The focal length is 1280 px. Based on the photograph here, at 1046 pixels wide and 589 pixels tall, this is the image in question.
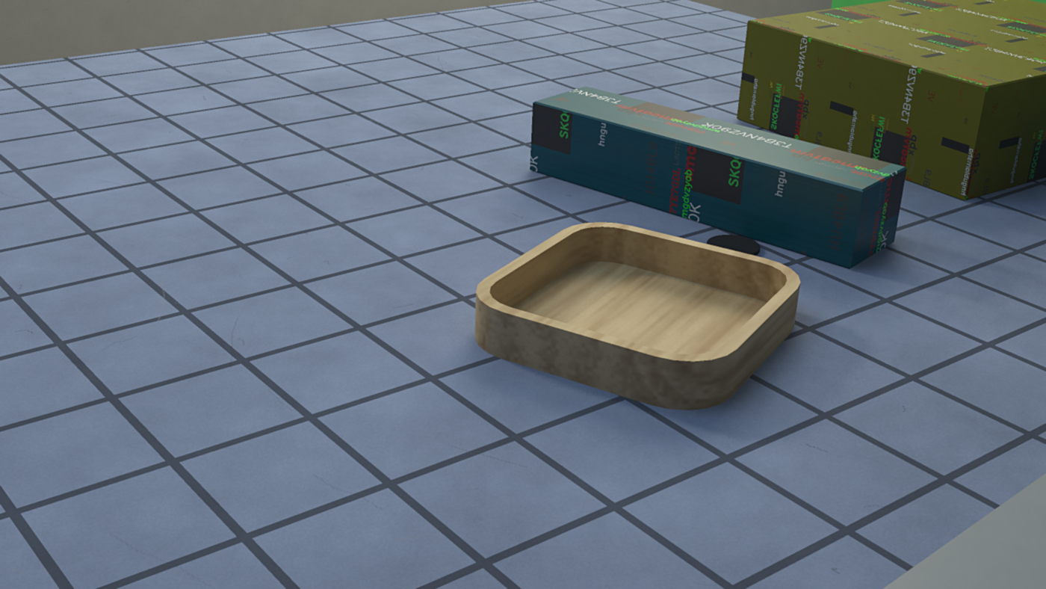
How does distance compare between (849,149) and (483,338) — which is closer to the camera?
(483,338)

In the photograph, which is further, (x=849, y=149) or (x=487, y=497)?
(x=849, y=149)

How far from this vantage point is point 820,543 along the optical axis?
1.240 ft

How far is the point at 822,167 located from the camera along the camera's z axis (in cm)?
58.0

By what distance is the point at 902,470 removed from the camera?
417 millimetres

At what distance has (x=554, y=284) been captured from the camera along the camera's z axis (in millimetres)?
534

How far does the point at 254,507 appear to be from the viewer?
38.4cm

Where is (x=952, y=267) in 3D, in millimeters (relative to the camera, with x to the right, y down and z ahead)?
(194, -12, 576)

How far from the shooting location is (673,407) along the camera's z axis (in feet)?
1.468

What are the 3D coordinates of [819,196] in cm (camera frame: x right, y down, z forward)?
(13.2, -4.4, 56.7)

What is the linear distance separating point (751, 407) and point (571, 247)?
12.7 centimetres

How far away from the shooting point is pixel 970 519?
393mm

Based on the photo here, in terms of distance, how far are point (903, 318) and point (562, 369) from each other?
15.5 centimetres

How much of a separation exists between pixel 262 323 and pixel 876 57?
0.371 metres

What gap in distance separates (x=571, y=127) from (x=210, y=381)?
26.4cm

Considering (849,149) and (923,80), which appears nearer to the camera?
(923,80)

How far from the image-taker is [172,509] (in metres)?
0.381

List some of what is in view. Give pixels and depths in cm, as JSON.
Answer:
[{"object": "box", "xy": [720, 173], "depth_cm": 59.8}]
